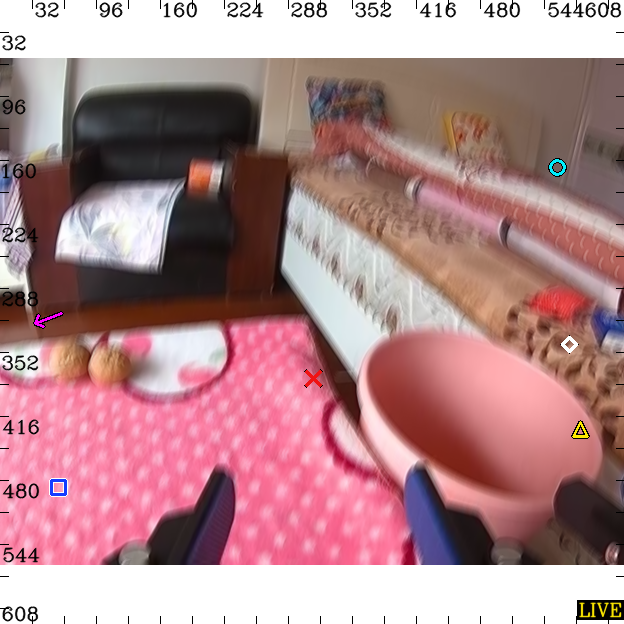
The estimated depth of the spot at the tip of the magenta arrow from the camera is 125 centimetres.
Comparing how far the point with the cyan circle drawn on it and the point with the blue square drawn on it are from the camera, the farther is the point with the cyan circle drawn on it.
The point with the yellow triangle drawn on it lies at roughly 31 centimetres from the camera.
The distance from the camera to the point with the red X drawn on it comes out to 35 centimetres.
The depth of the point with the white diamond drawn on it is 48 centimetres.
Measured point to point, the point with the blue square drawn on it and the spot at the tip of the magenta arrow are 132 centimetres apart.
